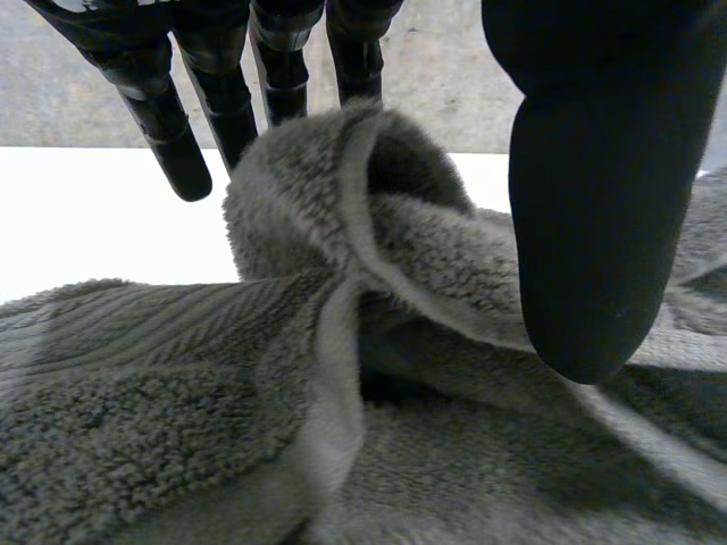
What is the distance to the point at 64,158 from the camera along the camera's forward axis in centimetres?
52.0

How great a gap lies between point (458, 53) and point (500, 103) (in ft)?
0.351

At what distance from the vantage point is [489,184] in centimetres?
62.0

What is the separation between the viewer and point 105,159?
53.0cm

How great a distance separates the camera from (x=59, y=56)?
0.516 meters

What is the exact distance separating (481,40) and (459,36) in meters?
0.036

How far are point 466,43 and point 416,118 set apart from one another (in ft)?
0.409

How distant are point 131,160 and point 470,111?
487 millimetres

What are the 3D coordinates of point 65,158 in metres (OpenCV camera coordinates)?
(-0.353, -0.139, 0.521)

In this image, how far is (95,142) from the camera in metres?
0.564

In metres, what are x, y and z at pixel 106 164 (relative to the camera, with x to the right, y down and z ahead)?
(-0.303, -0.132, 0.519)

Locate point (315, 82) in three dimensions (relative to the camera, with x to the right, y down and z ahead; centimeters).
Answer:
(-6.8, -26.6, 60.8)

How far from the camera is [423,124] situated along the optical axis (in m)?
0.677

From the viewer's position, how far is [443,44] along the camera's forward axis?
63.3 centimetres

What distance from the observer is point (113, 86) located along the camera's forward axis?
1.784 feet

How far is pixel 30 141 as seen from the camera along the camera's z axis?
544 mm
